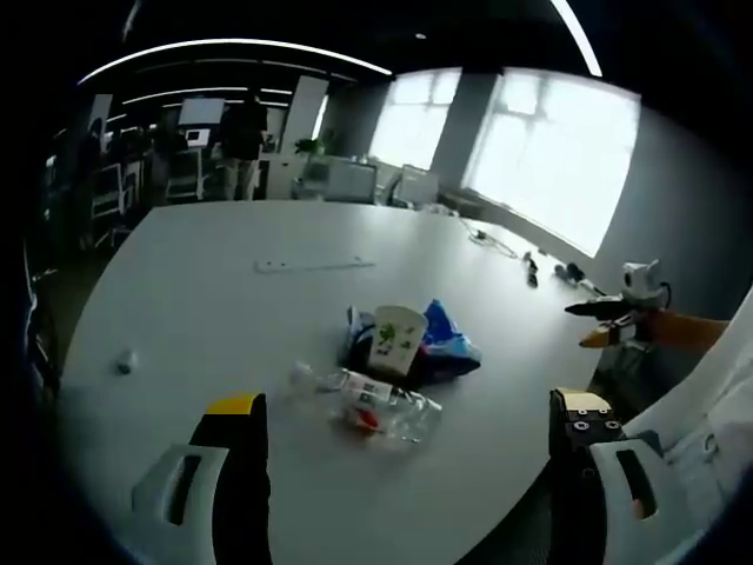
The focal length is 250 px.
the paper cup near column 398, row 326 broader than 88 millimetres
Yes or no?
no
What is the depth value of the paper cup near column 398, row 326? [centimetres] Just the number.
31.7
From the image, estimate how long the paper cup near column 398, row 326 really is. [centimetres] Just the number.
8.5
